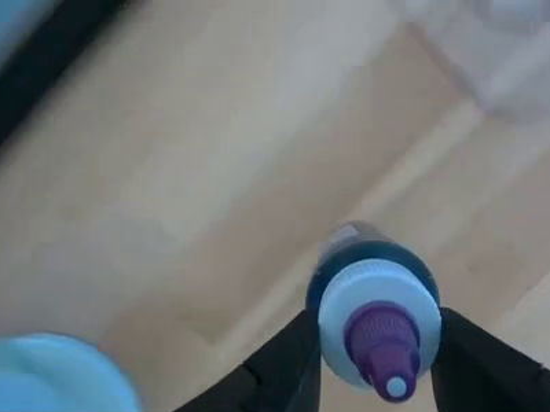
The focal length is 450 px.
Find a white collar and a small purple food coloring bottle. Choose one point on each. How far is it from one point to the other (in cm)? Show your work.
White collar: at (334, 305), depth ≈ 9.5 cm
Small purple food coloring bottle: at (378, 330), depth ≈ 8.9 cm
Difference in the image plane ≈ 1.0 cm
Depth difference = 9.5 − 8.9 = 0.6 cm
Distance = √(difference in the image plane² + depth difference²) = √(1.0² + 0.6²) = 1.2 cm
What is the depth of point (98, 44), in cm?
22.3
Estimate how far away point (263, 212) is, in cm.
23.0
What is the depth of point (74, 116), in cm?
22.7
